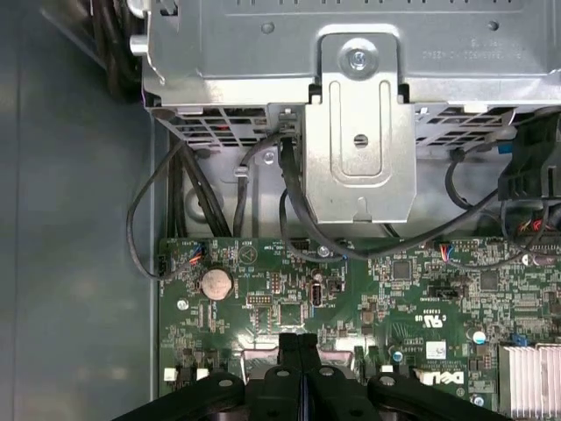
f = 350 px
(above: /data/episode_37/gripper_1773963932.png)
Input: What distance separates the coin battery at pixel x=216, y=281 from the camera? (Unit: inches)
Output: About 8.9 in.
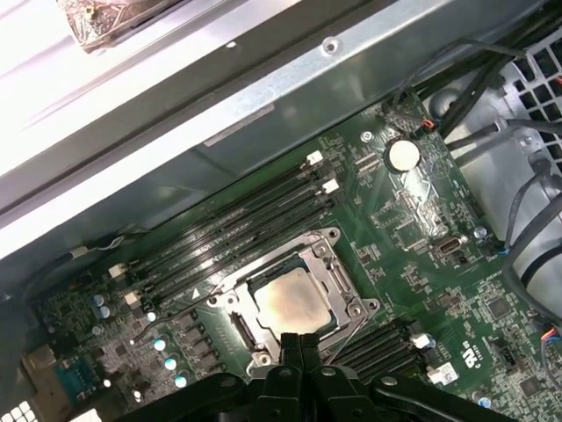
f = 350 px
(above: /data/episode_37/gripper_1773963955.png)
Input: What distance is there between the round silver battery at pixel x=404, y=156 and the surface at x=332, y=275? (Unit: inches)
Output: About 3.6 in.
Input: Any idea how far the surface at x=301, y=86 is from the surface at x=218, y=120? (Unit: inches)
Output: About 0.9 in.
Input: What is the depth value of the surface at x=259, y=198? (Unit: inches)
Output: About 9.3 in.
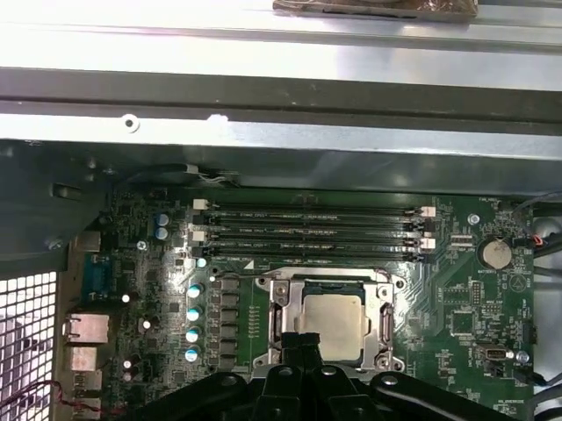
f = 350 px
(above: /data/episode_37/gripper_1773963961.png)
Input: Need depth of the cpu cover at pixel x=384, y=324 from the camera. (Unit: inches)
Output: About 9.1 in.
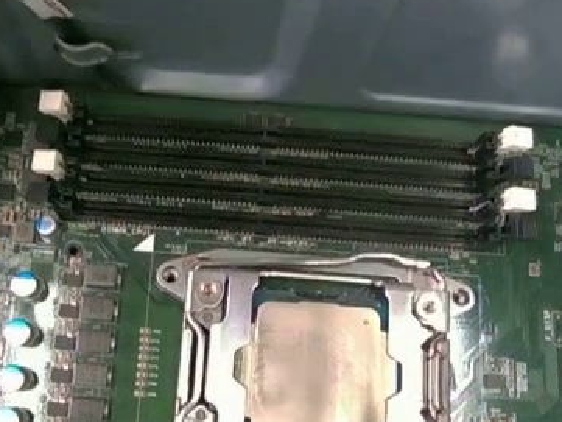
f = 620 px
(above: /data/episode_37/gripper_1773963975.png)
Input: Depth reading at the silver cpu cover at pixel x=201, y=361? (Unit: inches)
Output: About 7.2 in.
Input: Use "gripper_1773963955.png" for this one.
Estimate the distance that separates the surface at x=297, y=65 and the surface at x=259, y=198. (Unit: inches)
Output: About 6.0 in.
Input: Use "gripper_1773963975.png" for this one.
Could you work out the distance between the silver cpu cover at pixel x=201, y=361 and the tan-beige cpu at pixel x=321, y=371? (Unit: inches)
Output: About 1.4 in.
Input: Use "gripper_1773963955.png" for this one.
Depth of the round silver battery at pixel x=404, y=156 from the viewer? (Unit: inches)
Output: About 9.1 in.
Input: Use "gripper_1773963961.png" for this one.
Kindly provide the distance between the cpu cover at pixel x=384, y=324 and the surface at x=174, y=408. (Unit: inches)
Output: About 6.7 in.
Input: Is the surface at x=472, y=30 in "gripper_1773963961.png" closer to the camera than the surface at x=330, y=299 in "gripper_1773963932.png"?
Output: No.
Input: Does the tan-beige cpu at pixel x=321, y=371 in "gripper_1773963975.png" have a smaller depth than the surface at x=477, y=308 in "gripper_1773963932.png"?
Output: Yes.
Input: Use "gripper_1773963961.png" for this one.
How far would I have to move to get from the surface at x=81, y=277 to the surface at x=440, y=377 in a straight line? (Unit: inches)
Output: About 9.7 in.
